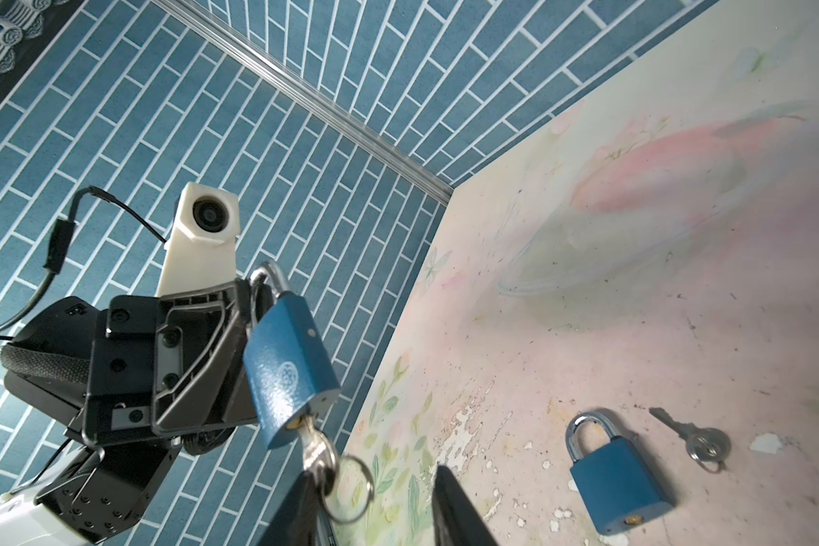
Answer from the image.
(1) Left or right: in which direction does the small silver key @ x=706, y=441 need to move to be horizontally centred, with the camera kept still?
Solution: left
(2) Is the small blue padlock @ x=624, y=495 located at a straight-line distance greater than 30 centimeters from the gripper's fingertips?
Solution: no
